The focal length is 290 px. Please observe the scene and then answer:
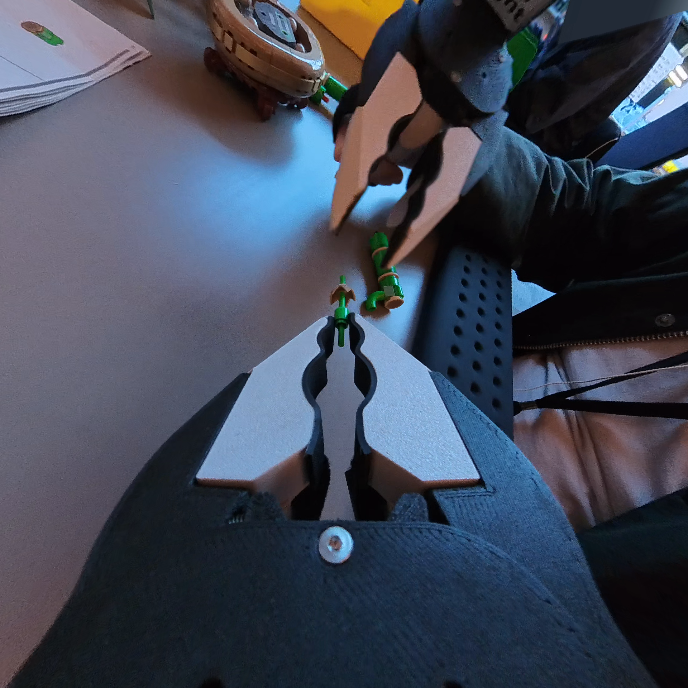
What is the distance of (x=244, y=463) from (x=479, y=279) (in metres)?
0.292

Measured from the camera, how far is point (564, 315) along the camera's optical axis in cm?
32.9

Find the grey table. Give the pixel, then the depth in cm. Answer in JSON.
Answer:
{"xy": [167, 242], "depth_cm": 17.2}

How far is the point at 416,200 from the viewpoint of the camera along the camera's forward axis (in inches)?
6.84

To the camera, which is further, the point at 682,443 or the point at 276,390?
the point at 682,443

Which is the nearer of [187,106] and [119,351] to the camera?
[119,351]

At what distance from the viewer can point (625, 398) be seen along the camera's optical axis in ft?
0.847

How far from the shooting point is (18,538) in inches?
3.97

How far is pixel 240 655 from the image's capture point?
0.039 m

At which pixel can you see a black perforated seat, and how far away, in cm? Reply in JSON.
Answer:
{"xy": [473, 335], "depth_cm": 24.7}

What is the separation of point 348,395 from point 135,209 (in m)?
0.171

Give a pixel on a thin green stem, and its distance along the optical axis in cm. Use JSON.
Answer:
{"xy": [340, 316], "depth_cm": 14.6}

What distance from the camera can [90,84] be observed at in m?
0.192

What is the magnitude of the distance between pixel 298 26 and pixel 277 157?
0.414ft

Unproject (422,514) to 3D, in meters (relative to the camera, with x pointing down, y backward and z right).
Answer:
(0.034, -0.058, 0.016)

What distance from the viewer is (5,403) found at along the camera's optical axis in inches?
4.44

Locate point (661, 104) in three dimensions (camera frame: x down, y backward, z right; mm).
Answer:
(-2017, -2434, 2679)

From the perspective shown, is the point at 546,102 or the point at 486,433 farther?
the point at 546,102

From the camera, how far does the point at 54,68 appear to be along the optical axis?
0.181m

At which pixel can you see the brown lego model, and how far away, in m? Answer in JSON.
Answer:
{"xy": [264, 48], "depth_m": 0.220}

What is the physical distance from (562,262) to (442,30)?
0.301m
